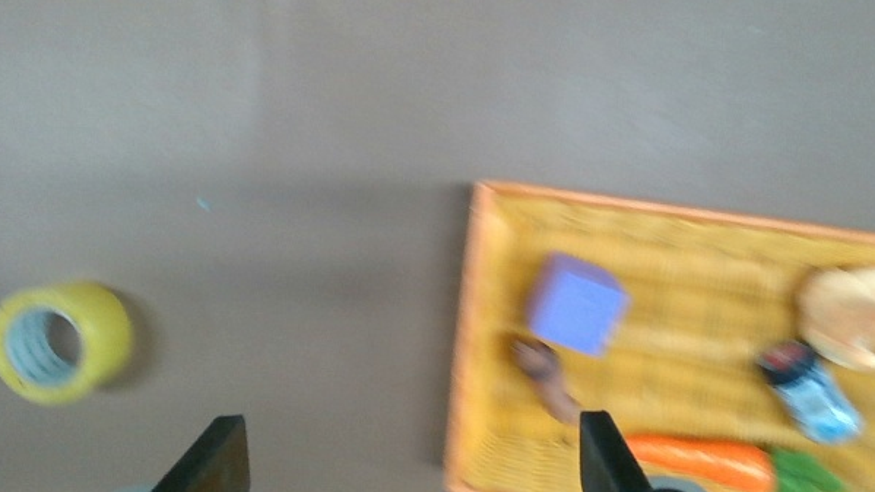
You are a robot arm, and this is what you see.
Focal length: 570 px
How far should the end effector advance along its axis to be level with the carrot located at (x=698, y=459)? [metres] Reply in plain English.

Still 0.321 m.

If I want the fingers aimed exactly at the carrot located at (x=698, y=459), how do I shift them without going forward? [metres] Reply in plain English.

Shift 0.236 m to the right and 0.200 m down.

